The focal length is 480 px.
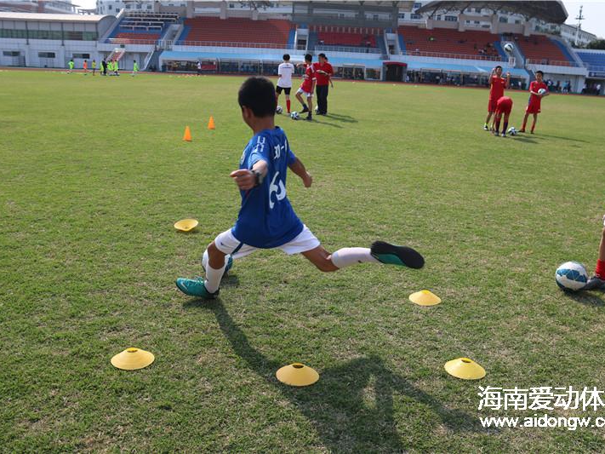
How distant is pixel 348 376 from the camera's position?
11.0 ft

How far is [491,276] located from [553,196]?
169 inches

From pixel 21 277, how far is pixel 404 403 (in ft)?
11.9

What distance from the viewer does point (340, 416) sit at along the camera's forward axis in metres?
2.95

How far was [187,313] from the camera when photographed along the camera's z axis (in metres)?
4.08

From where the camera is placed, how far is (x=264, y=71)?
5936 cm

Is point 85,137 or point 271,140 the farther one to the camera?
point 85,137

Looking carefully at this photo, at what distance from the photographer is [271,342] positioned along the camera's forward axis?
3720mm

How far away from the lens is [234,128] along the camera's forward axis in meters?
14.2

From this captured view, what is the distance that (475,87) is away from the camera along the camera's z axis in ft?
184

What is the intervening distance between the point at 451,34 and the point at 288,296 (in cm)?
7158

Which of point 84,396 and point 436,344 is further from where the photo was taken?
point 436,344

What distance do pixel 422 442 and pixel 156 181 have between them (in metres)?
6.39

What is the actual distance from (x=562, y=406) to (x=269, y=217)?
2.33 metres

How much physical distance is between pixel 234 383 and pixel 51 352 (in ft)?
4.47

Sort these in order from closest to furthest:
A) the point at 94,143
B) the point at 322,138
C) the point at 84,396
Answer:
the point at 84,396 < the point at 94,143 < the point at 322,138

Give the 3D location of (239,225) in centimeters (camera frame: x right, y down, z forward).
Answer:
(-47, -1, 363)

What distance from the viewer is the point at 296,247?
150 inches

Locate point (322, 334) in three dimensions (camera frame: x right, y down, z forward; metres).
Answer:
(0.16, 0.86, 3.88)

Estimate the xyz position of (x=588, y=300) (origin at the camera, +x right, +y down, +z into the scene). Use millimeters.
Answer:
(2755, 705, 4704)

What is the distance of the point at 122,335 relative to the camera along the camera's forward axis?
3.70 metres

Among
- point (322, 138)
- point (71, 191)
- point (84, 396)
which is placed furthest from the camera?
point (322, 138)

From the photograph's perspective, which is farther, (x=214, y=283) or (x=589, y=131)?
(x=589, y=131)
